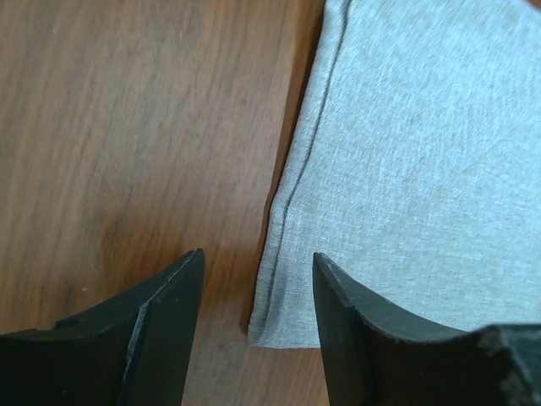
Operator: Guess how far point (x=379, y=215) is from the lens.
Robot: Around 20.0 cm.
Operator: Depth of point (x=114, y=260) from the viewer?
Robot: It's roughly 15.2 cm from the lens.
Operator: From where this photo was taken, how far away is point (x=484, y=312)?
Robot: Approximately 23.7 cm.
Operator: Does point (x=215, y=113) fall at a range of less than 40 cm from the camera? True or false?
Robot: true
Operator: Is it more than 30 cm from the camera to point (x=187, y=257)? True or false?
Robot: false
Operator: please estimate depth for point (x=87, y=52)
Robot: Depth: 14.6 cm.
